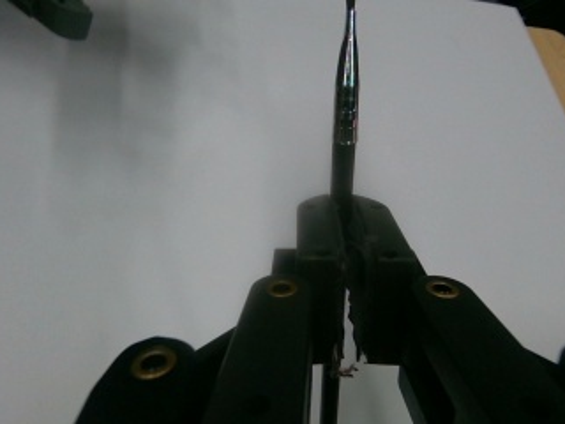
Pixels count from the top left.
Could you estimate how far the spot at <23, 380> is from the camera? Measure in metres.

From the viewpoint of this photo, the spot at <23, 380> is 0.197 meters away.

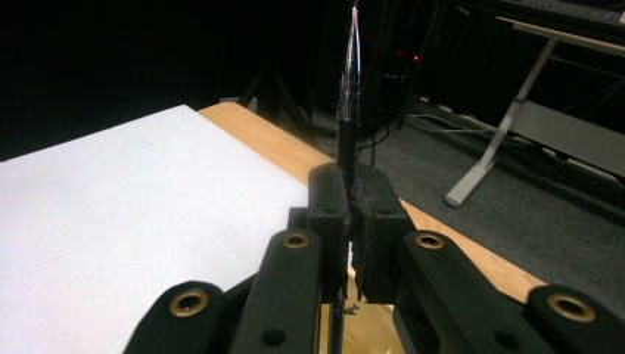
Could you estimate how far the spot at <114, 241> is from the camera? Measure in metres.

From the viewpoint of this photo, the spot at <114, 241> is 0.325 meters away.

